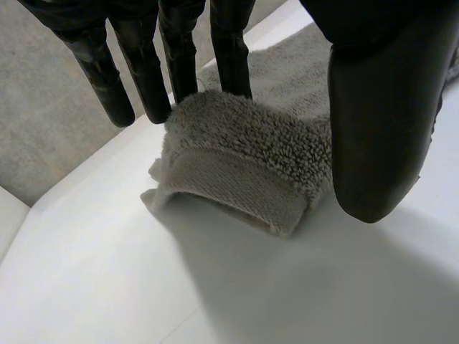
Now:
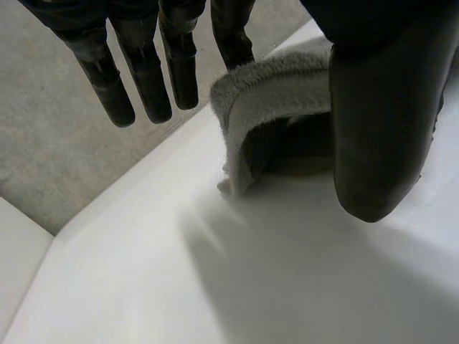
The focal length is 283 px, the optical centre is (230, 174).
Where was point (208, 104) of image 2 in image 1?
hidden
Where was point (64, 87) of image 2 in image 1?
[37, 55]
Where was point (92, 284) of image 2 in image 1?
[66, 249]
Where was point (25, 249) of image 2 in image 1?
out of view
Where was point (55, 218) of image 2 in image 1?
[31, 190]
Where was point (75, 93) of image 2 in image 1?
[50, 62]
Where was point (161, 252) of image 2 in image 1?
[131, 217]
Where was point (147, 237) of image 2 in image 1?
[120, 204]
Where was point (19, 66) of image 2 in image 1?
out of view
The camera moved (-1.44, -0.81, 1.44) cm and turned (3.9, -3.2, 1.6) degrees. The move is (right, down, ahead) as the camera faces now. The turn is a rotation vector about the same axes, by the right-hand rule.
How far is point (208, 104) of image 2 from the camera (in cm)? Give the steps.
Match in image 1: hidden, so can't triangulate
Depth ≈ 61.6 cm
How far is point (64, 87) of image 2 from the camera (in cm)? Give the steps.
Match in image 1: (37, 55)
Lens distortion: small
With the camera's turn undone = (37, 55) rotated by (-3.9, 3.2, -1.6) degrees = (61, 86)
Disparity in x = 61 − 64 = -3 px, too small to triangulate
Depth ≈ 52.7 cm
